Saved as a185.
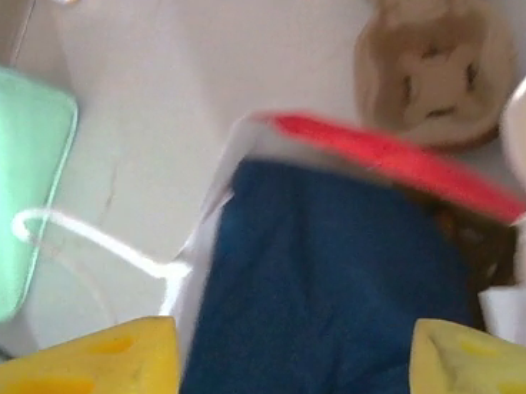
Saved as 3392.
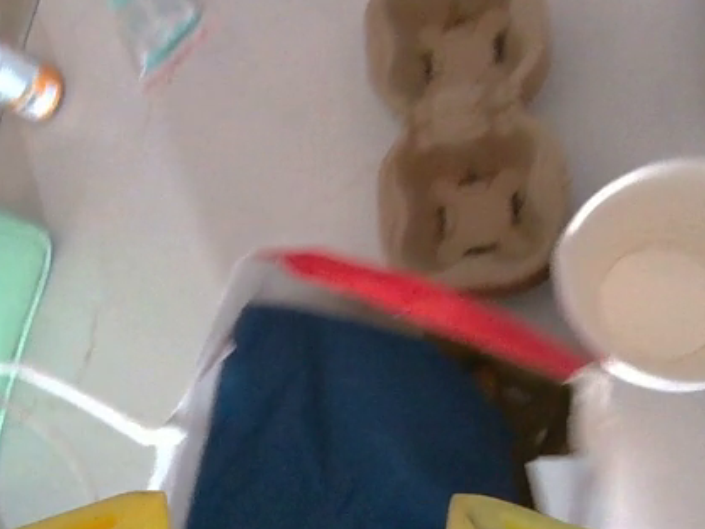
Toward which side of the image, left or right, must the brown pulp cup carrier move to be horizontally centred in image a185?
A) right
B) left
B
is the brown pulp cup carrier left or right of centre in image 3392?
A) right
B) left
A
